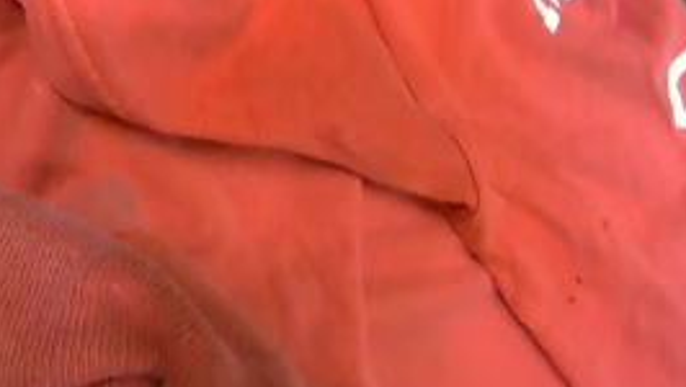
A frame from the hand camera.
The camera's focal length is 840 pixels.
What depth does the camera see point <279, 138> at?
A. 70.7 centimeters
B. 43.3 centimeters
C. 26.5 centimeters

C.

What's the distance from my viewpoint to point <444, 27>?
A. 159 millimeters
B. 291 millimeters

B.

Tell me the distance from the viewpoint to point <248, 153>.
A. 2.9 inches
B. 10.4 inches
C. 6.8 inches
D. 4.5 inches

B.

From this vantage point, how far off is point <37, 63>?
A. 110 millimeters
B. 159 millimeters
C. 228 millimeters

C.

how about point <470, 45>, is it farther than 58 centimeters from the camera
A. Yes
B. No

B.

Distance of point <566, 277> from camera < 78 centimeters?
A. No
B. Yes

B.

